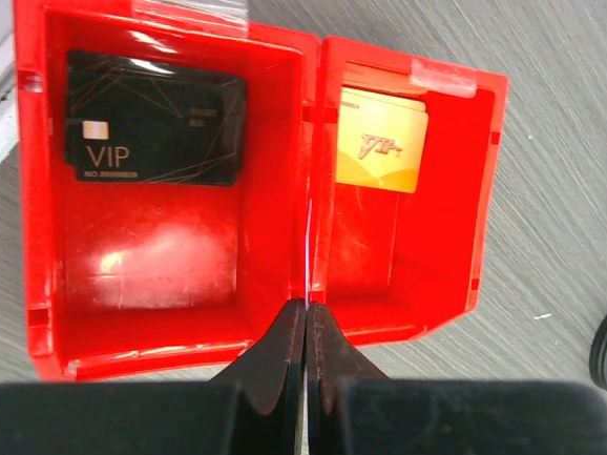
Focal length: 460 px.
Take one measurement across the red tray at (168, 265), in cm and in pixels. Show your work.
Physical span ~ 23.8 cm
Edge pixels: (22, 190), (489, 190)
Apparent span = 489 - 22 = 467 px
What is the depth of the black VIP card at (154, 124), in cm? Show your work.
Physical span ~ 6.1 cm
Edge pixels: (153, 182), (157, 63)
Apparent span = sqrt((157 - 153)**2 + (182 - 63)**2) = 119 px
Depth = focal length * physical span / apparent span = 460 * 6.1 / 119 = 23.6 cm
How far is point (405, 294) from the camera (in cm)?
33.0
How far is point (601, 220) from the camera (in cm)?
44.8
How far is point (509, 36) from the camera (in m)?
0.35
